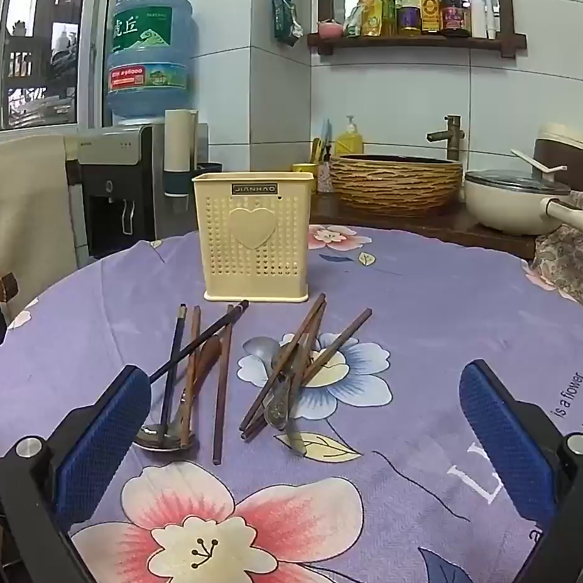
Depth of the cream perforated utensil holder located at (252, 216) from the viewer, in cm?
44.5 cm
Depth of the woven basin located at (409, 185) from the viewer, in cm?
91.5 cm
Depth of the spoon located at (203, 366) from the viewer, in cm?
32.6 cm
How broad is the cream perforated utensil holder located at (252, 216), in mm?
129 mm
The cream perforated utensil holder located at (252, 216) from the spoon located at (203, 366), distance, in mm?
189 mm
